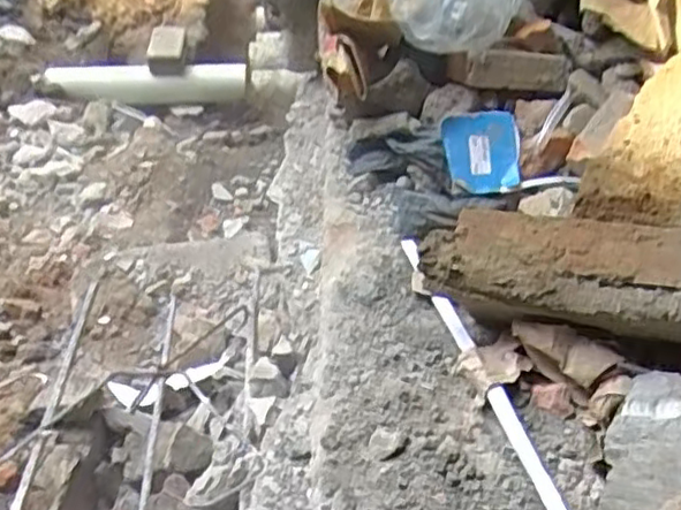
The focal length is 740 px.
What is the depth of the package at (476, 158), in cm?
78.6
